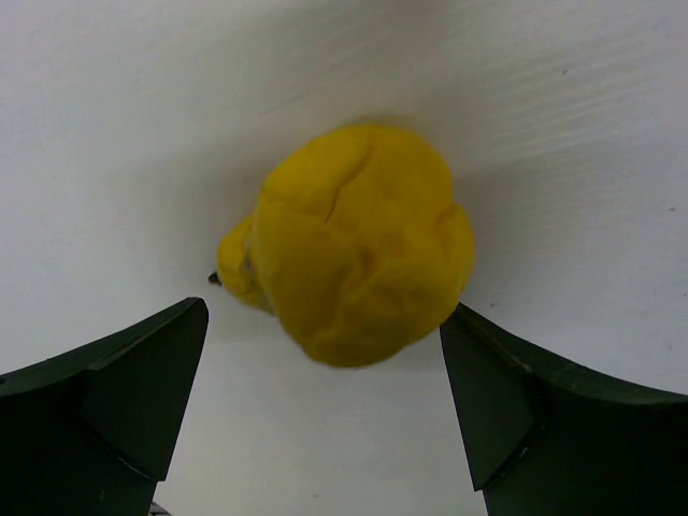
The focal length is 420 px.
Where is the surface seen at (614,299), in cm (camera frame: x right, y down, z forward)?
(10.6, 1.4, 15.9)

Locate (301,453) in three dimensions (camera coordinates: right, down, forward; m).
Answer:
(-0.022, 0.123, 0.270)

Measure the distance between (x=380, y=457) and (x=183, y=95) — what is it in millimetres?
227

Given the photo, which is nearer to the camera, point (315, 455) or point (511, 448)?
point (511, 448)

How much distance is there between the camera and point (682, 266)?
0.146 meters

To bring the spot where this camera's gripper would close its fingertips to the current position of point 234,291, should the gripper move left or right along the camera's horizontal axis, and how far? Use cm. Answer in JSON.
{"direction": "left", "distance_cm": 3.0}

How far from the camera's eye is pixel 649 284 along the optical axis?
0.152 meters

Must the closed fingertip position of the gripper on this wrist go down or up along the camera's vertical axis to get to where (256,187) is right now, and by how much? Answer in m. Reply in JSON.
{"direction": "up", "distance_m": 0.043}

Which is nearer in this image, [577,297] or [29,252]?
[577,297]

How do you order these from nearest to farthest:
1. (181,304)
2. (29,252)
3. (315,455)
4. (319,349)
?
(319,349), (181,304), (29,252), (315,455)

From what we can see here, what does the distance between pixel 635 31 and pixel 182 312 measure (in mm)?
146

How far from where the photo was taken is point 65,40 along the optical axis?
12.5 cm

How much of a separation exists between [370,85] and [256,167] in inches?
1.85

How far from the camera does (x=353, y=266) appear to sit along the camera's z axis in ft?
0.349

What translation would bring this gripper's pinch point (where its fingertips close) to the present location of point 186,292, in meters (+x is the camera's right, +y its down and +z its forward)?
(-0.062, -0.003, 0.041)

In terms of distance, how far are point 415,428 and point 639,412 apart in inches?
7.77

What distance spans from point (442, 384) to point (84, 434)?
0.163 m

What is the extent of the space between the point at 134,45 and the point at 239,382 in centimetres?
16.7

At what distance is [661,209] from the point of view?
0.134 meters

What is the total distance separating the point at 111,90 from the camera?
0.438 feet

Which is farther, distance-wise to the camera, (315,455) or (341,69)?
(315,455)

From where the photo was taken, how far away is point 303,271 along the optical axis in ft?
0.357

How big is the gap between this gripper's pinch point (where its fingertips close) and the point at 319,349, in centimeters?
3.7

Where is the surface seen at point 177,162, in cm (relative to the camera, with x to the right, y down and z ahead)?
(-5.5, -3.5, 14.7)

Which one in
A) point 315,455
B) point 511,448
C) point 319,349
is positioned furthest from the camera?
point 315,455

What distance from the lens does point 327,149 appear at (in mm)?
118

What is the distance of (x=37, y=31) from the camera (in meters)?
0.125
